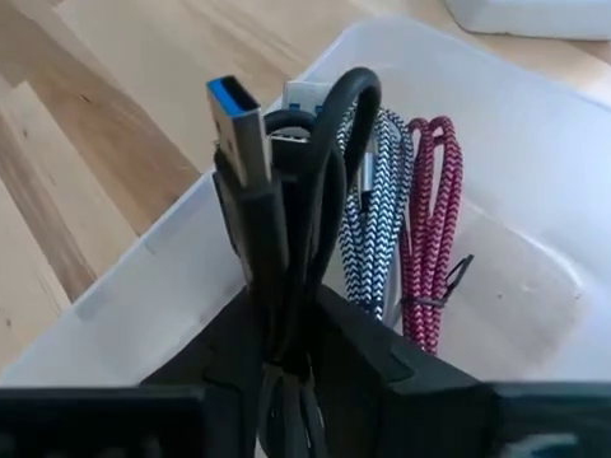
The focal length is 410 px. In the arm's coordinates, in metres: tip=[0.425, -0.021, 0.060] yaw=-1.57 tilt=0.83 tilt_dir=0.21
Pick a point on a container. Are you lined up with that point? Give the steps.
Container: at (547, 311)
Spot straight below the gripper: (288, 299)
Error right in the picture ≈ 0.092 m
Error up in the picture ≈ 0.010 m, after correcting for the viewing angle (in raw pixels, the point is below the landing spot)
Picture right, in the arm's axes = (cos(yaw), sin(yaw)) = (cos(-1.57), sin(-1.57)) = (0.001, -1.000)
Picture up, in the arm's axes = (-sin(yaw), cos(yaw)) = (1.000, 0.001)
Move = error right × picture right + error up × picture up = 0.092 × (0.001, -1.000) + 0.010 × (1.000, 0.001) = (0.010, -0.092) m
Goal = tip + move = (0.425, -0.021) + (0.010, -0.092) = (0.435, -0.113) m
Length of the move = √(0.010² + (-0.092)²) = 0.093 m
Lined up (within 0.02 m)? 0.093 ≥ 0.02, so no
